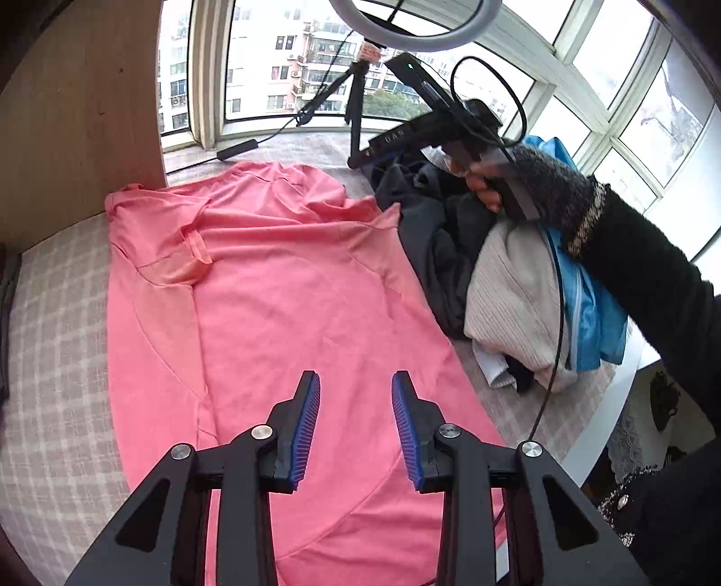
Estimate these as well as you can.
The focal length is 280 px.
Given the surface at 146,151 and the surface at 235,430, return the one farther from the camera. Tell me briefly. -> It's the surface at 146,151.
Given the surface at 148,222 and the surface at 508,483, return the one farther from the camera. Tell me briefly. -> It's the surface at 148,222.
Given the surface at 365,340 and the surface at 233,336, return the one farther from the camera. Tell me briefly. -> It's the surface at 365,340.
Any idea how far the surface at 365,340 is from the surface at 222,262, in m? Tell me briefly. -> Looks like 0.151m.
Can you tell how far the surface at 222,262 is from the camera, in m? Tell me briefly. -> Close to 0.235m.
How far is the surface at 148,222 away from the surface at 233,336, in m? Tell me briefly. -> About 0.171m, straight-line.
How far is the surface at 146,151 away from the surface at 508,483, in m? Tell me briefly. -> Around 0.472m, point to point.
